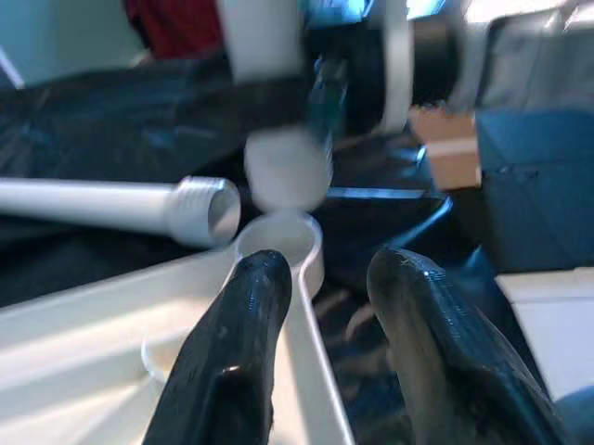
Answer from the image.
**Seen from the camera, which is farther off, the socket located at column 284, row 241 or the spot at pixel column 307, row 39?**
the socket located at column 284, row 241

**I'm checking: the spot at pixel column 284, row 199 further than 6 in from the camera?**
yes

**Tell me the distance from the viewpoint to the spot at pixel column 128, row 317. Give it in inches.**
around 9.2 in

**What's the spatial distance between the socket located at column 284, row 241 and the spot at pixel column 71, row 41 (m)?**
around 0.903 m

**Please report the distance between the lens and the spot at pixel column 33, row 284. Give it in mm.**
around 274 mm

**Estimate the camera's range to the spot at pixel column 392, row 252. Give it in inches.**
around 3.8 in

